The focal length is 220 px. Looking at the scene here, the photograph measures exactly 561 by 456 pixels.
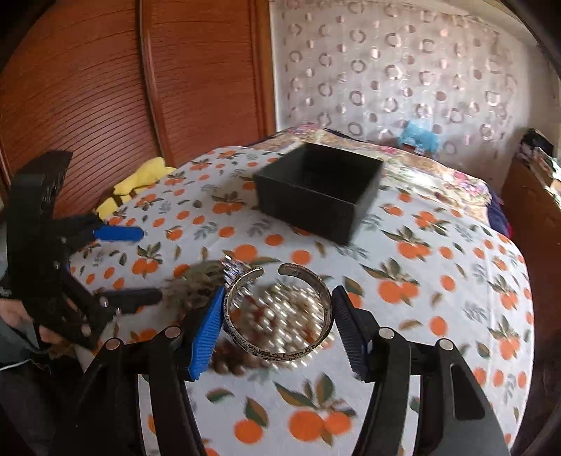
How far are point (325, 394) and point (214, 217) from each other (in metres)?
0.247

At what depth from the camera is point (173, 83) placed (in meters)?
0.684

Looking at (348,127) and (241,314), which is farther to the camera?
(348,127)

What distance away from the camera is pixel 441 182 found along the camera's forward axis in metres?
0.902

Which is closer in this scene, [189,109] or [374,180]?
[374,180]

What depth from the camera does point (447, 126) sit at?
1270 millimetres

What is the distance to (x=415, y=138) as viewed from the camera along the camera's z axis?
1486 mm

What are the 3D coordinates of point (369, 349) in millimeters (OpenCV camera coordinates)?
(33, 42, 67)

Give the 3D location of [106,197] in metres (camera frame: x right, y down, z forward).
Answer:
(-0.546, -0.124, 0.511)

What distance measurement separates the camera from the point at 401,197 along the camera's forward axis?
0.963ft

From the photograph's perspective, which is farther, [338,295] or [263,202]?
[263,202]

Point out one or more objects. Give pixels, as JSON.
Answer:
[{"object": "open silver cuff bangle", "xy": [281, 309]}]

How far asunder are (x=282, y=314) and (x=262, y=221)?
0.458 ft

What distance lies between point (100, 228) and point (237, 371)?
18.7 centimetres

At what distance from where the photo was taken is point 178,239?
0.259m

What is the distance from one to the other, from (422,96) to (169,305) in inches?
84.54

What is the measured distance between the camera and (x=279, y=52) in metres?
1.641

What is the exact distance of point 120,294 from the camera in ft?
0.378
